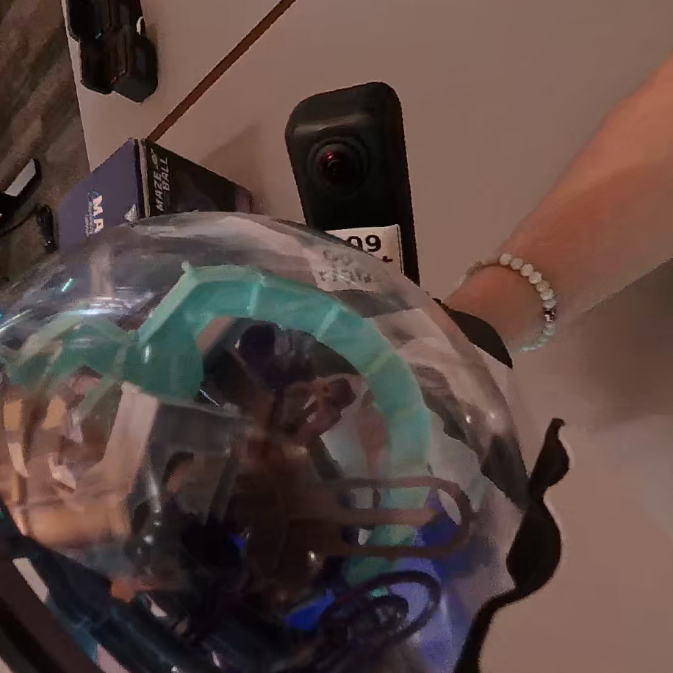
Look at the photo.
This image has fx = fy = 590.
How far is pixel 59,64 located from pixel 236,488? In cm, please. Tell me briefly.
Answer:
Pixel 59,64 and pixel 236,488 sit about 279.5 centimeters from each other.
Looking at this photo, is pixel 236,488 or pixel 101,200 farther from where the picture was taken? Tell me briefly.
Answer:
Out of pixel 236,488 and pixel 101,200, the one further from the camera is pixel 101,200.
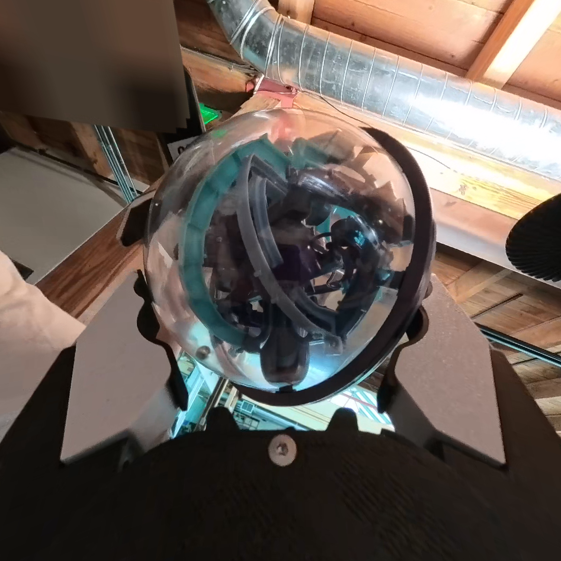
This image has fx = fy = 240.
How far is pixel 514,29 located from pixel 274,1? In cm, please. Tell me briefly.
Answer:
Pixel 514,29 and pixel 274,1 sit about 148.1 centimeters from each other.
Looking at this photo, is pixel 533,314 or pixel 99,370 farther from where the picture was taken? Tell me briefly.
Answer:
Out of pixel 533,314 and pixel 99,370, the one further from the camera is pixel 533,314.
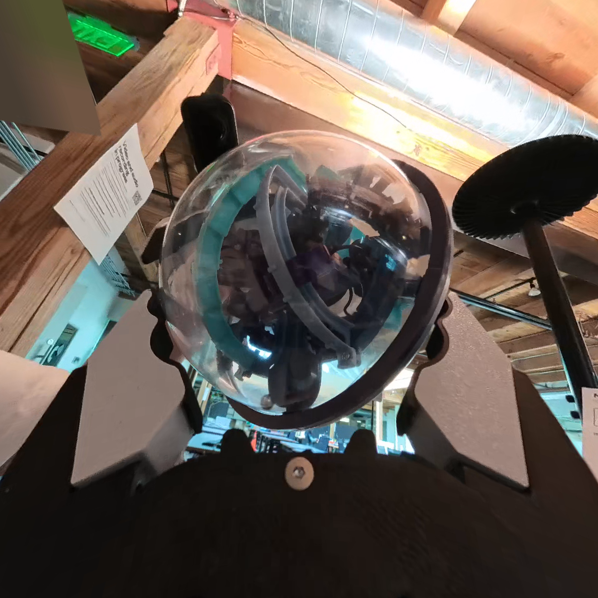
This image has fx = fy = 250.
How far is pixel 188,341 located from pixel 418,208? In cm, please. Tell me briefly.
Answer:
Pixel 188,341 and pixel 418,208 sit about 11.3 centimeters from each other.
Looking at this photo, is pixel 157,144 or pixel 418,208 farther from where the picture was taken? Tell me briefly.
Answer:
Out of pixel 157,144 and pixel 418,208, the one further from the camera is pixel 157,144.
